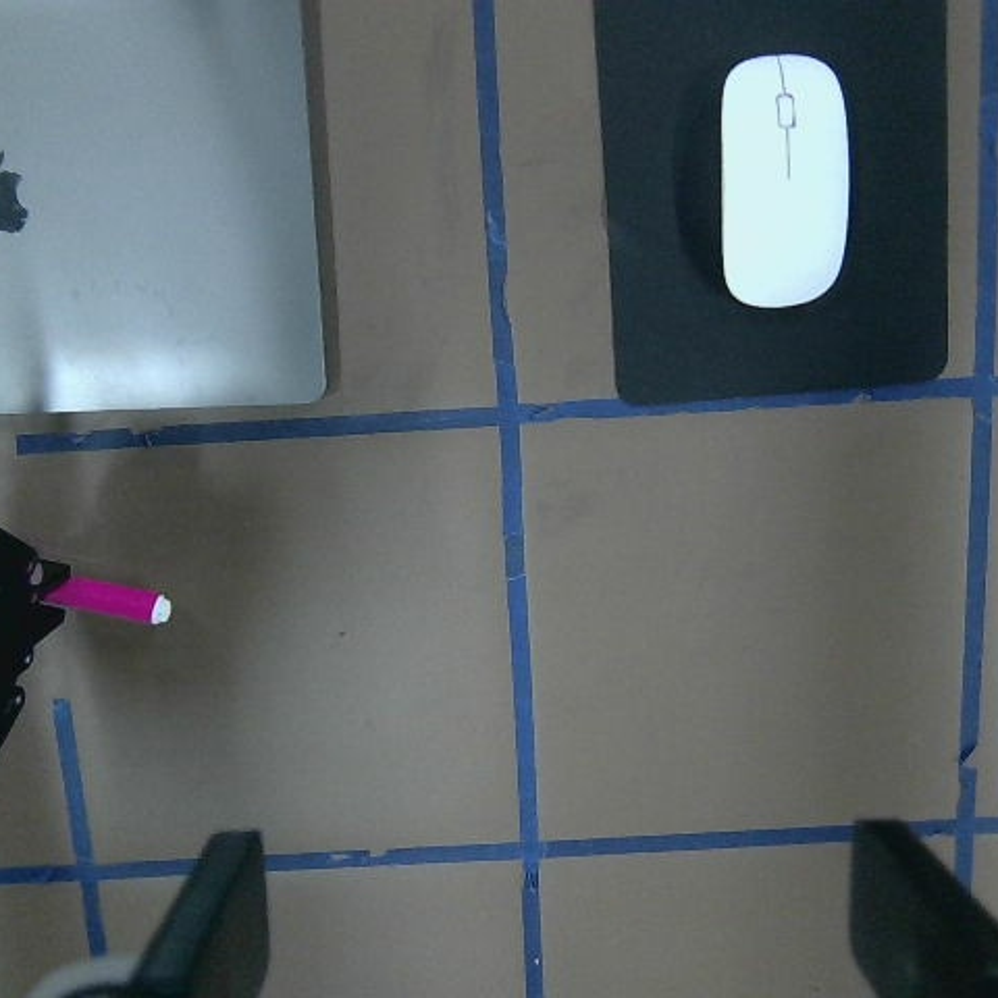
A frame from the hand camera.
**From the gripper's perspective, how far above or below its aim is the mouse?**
8.4 inches up

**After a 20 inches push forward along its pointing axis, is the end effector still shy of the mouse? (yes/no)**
No

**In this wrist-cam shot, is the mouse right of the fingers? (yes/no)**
Yes

